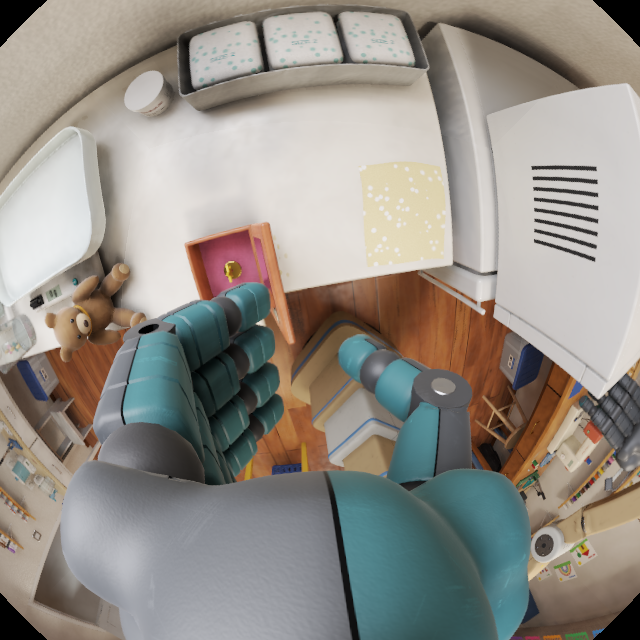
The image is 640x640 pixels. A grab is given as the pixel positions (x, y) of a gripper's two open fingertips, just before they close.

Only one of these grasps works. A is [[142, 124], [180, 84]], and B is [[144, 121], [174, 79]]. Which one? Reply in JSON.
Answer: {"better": "B", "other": "blocked"}

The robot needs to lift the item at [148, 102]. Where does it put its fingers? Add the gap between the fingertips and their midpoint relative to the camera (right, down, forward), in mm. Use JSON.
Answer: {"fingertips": [[135, 117], [170, 76]], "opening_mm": 90, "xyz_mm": [-272, -364, 229]}

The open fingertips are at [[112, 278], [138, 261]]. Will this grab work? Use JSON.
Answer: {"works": false, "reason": "blocked"}

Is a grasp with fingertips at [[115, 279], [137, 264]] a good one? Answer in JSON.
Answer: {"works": false, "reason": "blocked"}

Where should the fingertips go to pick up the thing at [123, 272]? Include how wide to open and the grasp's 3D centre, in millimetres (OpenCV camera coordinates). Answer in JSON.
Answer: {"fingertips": [[115, 261], [134, 279]], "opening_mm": 54, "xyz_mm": [-346, -88, 351]}

